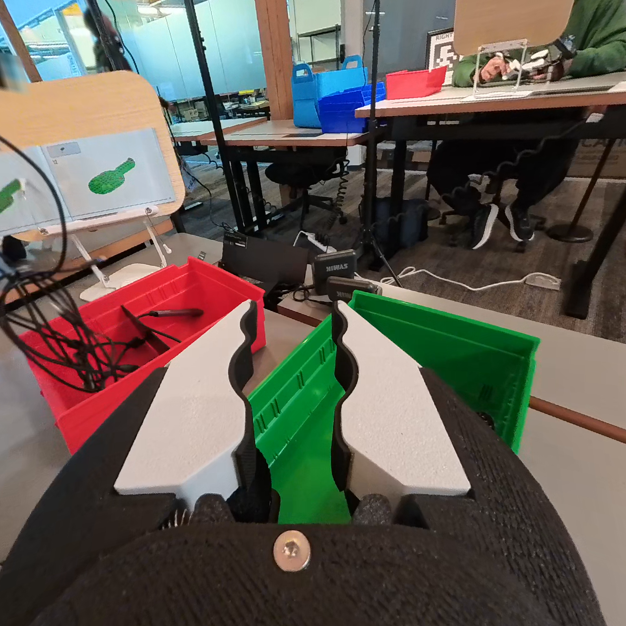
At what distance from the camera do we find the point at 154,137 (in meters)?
0.590

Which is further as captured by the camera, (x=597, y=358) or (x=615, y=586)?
(x=597, y=358)

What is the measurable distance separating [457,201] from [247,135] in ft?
4.611

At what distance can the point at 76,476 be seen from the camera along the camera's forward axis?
6.0 cm

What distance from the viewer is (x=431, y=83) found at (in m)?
1.652

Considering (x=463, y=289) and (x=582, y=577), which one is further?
(x=463, y=289)

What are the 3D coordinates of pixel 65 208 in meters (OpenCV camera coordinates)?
(-0.465, -0.192, 0.578)

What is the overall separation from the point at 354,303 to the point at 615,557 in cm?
33.6

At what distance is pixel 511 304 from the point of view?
1.700 m

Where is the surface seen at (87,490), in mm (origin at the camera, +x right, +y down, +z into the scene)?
(-45, 35, 58)

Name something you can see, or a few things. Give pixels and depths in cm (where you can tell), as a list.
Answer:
- green bin (449,346): 39.1 cm
- red bin (179,281): 56.4 cm
- held cable (52,191)
- open booklet (81,166): 56.6 cm

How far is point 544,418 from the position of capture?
0.374 m

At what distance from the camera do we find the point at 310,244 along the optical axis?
8.072 ft

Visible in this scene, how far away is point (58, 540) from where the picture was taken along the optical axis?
0.050 meters

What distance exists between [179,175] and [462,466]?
694 mm

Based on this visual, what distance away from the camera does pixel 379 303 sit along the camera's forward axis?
421 mm

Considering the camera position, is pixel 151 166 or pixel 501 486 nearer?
pixel 501 486
